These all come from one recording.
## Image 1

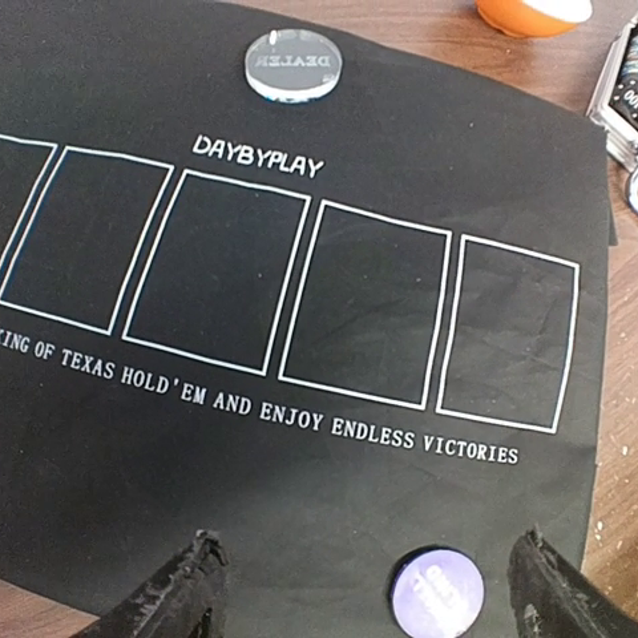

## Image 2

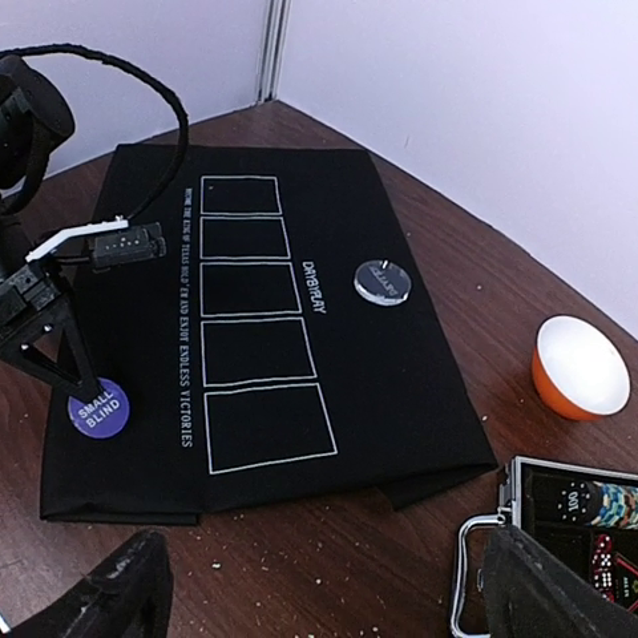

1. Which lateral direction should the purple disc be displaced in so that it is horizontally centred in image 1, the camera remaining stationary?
Left.
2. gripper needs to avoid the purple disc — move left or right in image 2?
Right.
